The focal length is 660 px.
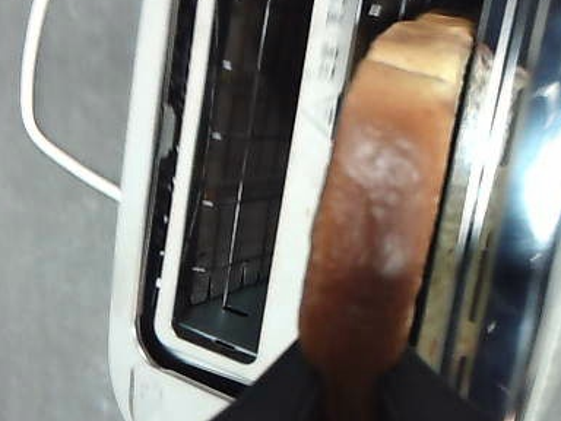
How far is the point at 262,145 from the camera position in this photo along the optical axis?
0.871 feet

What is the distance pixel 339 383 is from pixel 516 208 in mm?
94

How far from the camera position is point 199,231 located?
24.8 cm

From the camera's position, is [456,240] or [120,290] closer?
[456,240]

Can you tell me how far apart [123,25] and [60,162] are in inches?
4.69

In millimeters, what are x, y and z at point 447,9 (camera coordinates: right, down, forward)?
(52, -63, 203)

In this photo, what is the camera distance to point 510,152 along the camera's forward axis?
0.172 m

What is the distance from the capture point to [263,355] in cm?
22.2

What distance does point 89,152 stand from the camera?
20.17 inches

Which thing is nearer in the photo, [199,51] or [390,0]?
[390,0]

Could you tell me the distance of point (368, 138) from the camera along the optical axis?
94 millimetres

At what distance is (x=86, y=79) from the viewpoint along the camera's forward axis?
506mm

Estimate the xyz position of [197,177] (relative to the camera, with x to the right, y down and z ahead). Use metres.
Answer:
(-0.029, -0.012, 0.241)

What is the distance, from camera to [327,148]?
204mm

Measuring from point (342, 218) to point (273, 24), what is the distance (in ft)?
0.574

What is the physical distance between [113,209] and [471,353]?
37.0cm

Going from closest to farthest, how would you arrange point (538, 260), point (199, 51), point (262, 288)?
point (538, 260)
point (199, 51)
point (262, 288)

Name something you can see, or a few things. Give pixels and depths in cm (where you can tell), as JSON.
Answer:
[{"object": "white cord", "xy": [29, 69]}, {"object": "bread", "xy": [374, 230], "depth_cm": 9.3}]
